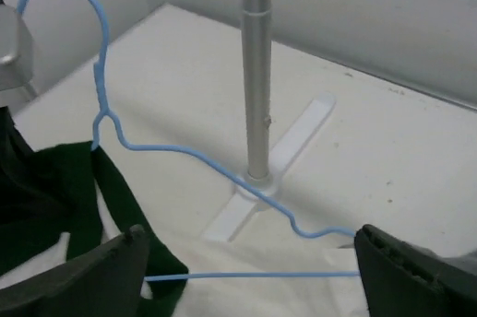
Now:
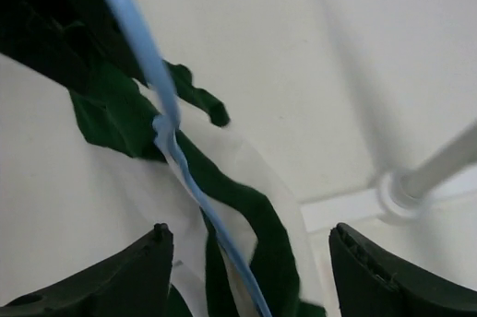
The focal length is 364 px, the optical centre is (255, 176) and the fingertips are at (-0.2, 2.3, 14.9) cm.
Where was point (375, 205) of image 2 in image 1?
[246, 203]
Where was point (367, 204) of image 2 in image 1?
[240, 206]
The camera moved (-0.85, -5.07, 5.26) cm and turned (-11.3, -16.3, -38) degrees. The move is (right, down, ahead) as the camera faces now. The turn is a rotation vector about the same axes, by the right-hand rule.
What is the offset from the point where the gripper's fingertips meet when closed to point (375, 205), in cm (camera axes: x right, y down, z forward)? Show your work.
In image 1: (246, 203)
Lens distortion: small
With the camera's turn undone = (246, 203) rotated by (11.3, 16.3, 38) degrees = (353, 158)
Disparity in y = 158 − 205 = -47 px
Pixels from centre = 158 − 176 = -18 px
Depth = (focal length × move down − pixels from centre × move ahead) ÷ disparity = (364 × (-5.07) − (-18) × 5.26) ÷ (-47) = (-1845.48 − (-94.68)) ÷ (-47) = -1750.8 ÷ (-47) = 37.3 cm
Right of the camera = (x − centre x) × depth ÷ focal length = (375 − 255) × 37.3 ÷ 364 = 12.3 cm
Down from the camera = (y − centre y) × depth ÷ focal length = (205 − 176) × 37.3 ÷ 364 = 3.0 cm
Offset = (right, down, depth) − fingertips = (12.3, 3.0, 37.3) − (-0.2, 2.3, 14.9) = (12.5, 0.7, 22.4) cm
Is that point where the fingertips would close? no
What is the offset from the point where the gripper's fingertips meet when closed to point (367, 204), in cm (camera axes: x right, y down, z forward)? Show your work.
In image 1: (240, 206)
Lens distortion: small
With the camera's turn undone = (240, 206) rotated by (11.3, 16.3, 38) degrees = (346, 157)
Disparity in y = 157 − 204 = -47 px
Pixels from centre = 157 − 176 = -19 px
Depth = (focal length × move down − pixels from centre × move ahead) ÷ disparity = (364 × (-5.07) − (-19) × 5.26) ÷ (-47) = (-1845.48 − (-99.94)) ÷ (-47) = -1745.54 ÷ (-47) = 37.1 cm
Right of the camera = (x − centre x) × depth ÷ focal length = (367 − 255) × 37.1 ÷ 364 = 11.4 cm
Down from the camera = (y − centre y) × depth ÷ focal length = (204 − 176) × 37.1 ÷ 364 = 2.9 cm
Offset = (right, down, depth) − fingertips = (11.4, 2.9, 37.1) − (-0.2, 2.3, 14.9) = (11.6, 0.6, 22.2) cm
Is that point where the fingertips would close? no
